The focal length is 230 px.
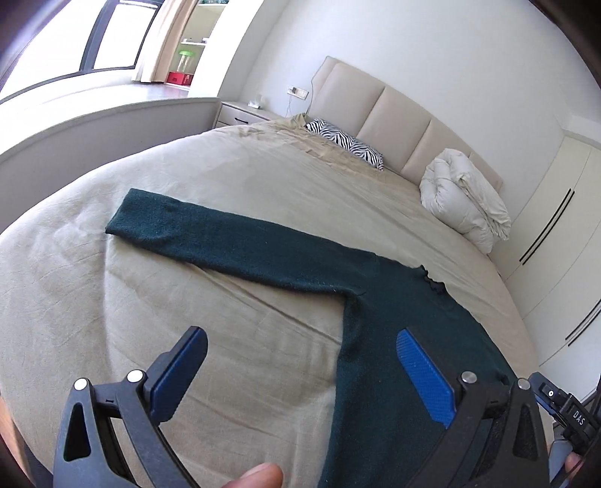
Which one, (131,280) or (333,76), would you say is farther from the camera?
(333,76)

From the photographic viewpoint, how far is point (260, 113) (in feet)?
4.874

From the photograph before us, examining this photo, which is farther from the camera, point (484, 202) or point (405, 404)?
point (484, 202)

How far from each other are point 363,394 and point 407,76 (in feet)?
6.664

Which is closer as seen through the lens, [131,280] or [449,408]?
[449,408]

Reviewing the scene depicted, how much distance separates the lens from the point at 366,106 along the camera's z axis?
1.459 metres

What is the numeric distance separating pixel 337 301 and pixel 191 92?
198.5 centimetres

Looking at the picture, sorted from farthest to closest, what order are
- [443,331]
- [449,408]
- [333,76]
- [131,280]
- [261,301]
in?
[333,76]
[443,331]
[261,301]
[131,280]
[449,408]

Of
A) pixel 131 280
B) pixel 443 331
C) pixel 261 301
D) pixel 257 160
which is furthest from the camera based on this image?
pixel 257 160

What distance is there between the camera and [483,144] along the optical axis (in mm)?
1287

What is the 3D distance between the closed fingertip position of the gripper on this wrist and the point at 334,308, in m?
0.164

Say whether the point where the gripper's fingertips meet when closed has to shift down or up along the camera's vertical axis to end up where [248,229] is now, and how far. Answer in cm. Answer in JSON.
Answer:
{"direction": "up", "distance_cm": 7.4}

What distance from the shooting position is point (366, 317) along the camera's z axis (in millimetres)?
292

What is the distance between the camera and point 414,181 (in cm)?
149.1

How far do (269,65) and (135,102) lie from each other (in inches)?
52.09

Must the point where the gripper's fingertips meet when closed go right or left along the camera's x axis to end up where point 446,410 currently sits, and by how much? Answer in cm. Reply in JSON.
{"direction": "right", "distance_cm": 5.1}

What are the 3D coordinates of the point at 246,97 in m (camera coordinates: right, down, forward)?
(-0.520, -1.485, 1.713)

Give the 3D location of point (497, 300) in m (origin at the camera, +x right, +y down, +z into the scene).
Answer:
(0.779, 0.173, 0.669)

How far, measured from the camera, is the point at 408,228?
686 millimetres

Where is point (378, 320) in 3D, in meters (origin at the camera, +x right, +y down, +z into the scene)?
(0.105, 0.087, 0.300)

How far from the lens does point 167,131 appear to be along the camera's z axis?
111.0cm

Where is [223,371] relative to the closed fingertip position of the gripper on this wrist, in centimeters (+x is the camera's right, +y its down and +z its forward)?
(-6.7, 6.2, 3.9)

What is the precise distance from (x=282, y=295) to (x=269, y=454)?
0.173 m

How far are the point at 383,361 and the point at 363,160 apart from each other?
4.175ft

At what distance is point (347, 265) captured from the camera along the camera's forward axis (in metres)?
0.368

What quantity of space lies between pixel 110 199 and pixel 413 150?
177.3 centimetres

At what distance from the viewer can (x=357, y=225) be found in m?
0.517
